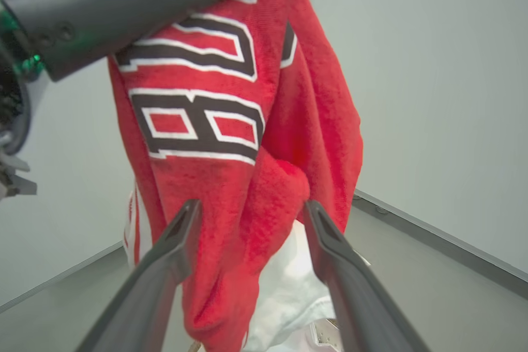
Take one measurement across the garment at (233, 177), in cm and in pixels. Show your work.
Actual size ~ 12.5 cm
Opposite edges: (146, 213), (359, 127)
Size in the image = sqrt((359 - 146)**2 + (213 - 127)**2) = 230 px
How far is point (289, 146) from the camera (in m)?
0.14
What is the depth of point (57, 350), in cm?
49.5
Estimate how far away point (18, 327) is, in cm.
53.0
